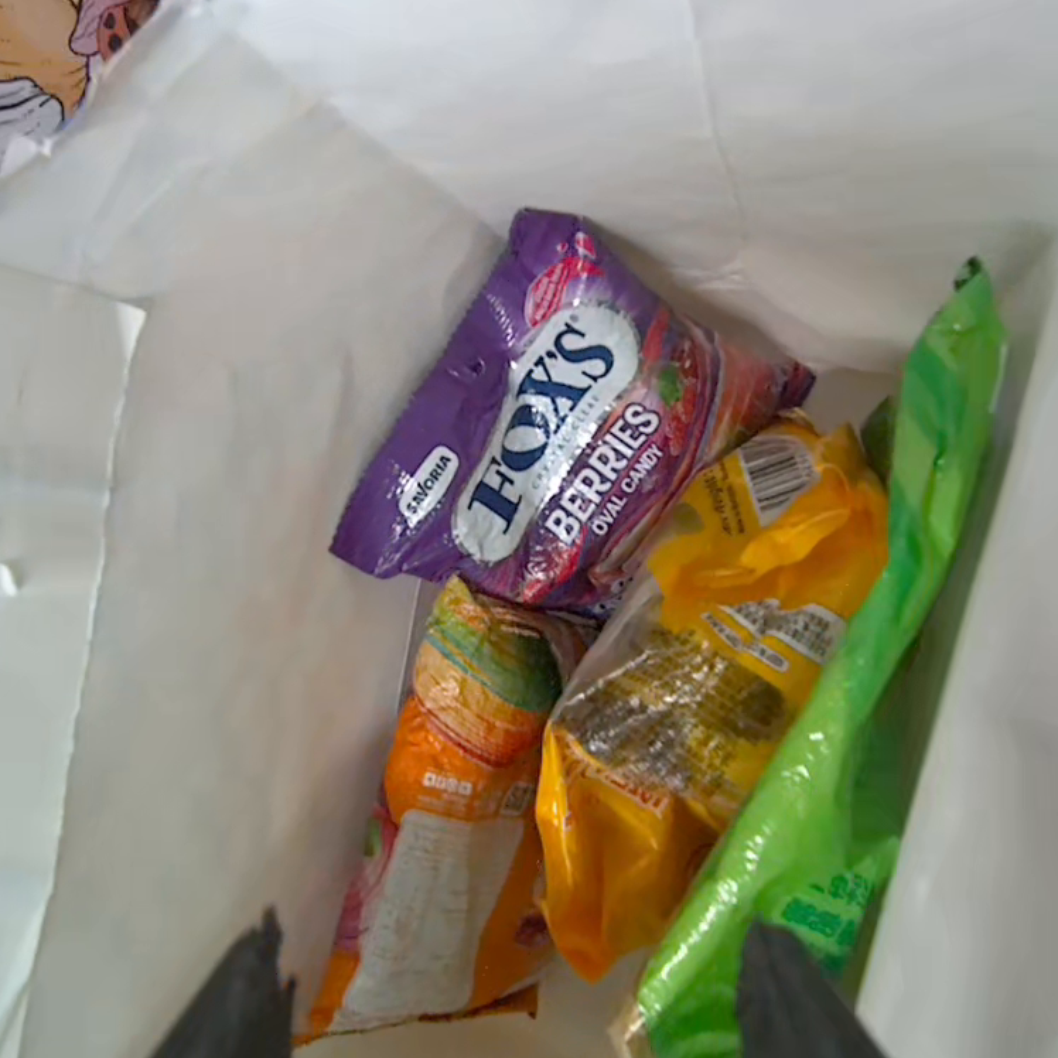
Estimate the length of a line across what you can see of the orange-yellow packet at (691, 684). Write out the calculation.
Physical size: about 16.1 cm
Edge pixels: (548, 926), (844, 429)
Size in pixels = sqrt((844 - 548)^2 + (926 - 429)^2) = 578 px
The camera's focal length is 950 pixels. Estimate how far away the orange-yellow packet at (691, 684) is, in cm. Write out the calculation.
Distance from the camera = focal length * physical size / size in pixels = 950 * 16.1 / 578 = 26.5 cm
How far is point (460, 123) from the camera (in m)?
0.22
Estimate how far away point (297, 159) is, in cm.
21.7
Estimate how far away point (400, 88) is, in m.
0.21
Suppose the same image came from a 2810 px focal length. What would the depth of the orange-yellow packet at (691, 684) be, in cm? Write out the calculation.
Distance from the camera = focal length * physical size / size in pixels = 2810 * 16.1 / 578 = 78.3 cm
